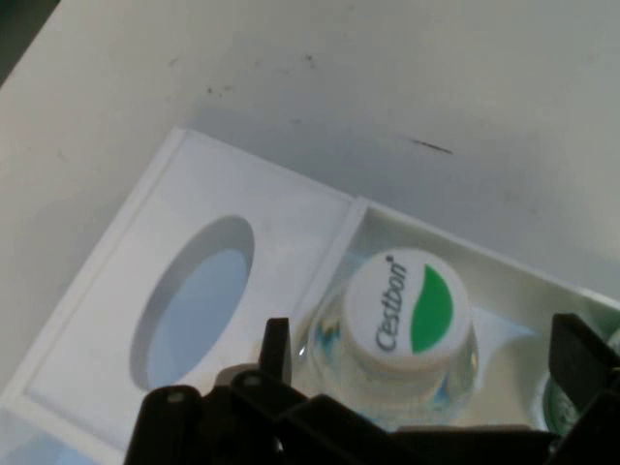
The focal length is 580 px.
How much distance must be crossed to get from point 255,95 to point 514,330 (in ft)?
0.734

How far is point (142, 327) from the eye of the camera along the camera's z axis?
276 mm

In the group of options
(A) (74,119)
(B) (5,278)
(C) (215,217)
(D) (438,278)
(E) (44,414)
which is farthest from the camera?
(A) (74,119)

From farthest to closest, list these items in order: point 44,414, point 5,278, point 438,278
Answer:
point 5,278 > point 44,414 > point 438,278

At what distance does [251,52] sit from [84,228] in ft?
0.541

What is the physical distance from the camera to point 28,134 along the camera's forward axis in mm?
401

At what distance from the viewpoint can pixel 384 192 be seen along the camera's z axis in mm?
367

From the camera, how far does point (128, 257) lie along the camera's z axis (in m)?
0.278

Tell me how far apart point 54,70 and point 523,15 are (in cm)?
33.1

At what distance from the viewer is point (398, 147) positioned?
1.238ft

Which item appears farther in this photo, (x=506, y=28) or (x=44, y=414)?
(x=506, y=28)

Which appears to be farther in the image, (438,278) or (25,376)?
(25,376)

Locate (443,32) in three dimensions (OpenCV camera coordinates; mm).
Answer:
(92, -138, 408)

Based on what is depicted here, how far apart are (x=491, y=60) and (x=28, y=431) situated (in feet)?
1.197

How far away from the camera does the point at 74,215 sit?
37.5 cm

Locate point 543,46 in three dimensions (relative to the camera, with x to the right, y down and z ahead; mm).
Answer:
(157, -125, 398)

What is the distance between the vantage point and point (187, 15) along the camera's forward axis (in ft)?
1.412

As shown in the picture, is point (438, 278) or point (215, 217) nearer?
point (438, 278)

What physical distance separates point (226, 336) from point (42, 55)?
28.6cm

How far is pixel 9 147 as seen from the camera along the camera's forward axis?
39.8 cm

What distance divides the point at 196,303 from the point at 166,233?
0.226ft

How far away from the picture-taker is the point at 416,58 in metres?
0.402

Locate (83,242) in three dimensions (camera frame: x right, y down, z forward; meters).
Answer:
(-0.141, 0.007, 0.368)
